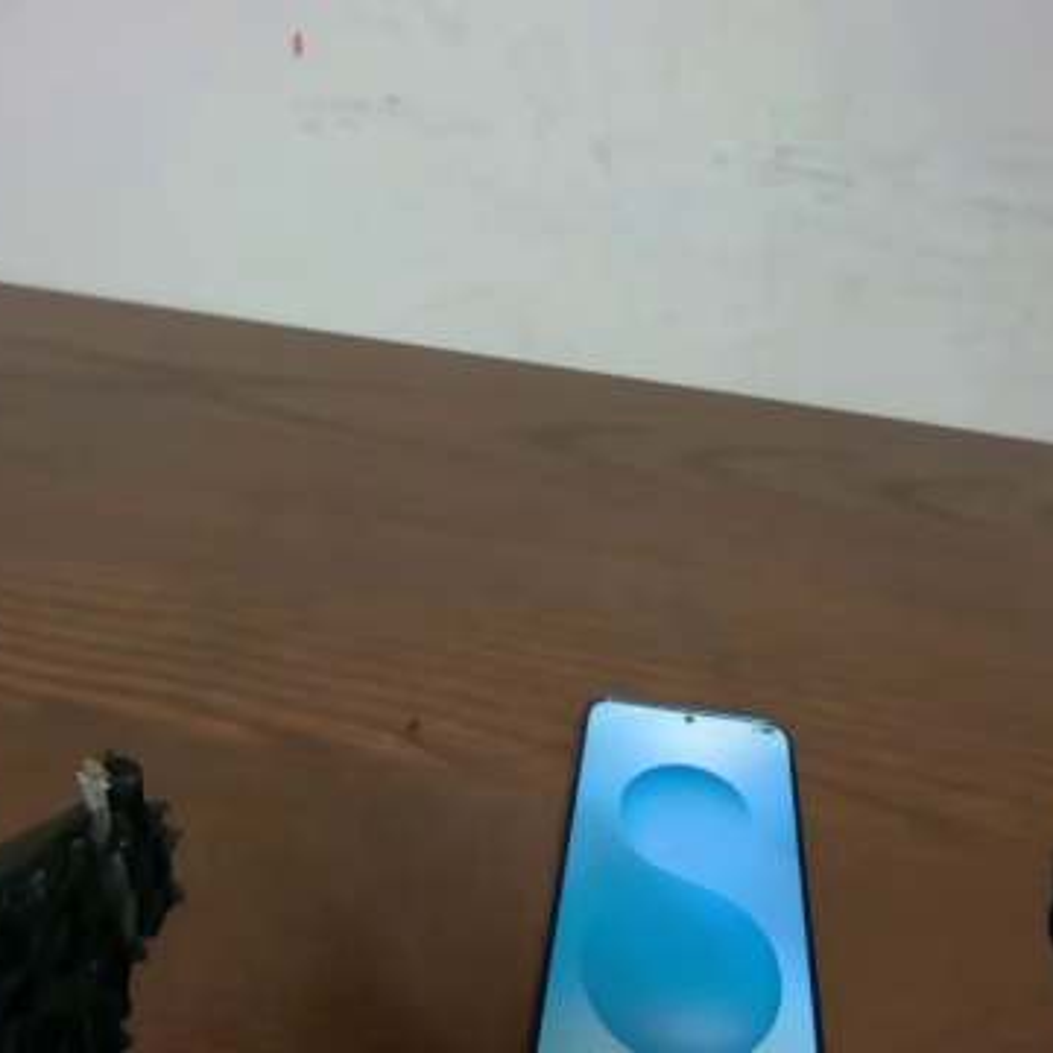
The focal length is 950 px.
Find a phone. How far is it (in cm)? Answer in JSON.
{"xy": [680, 940], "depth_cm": 26.6}
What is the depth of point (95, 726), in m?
0.310
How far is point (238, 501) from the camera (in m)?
0.432
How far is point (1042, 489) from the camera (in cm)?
56.3
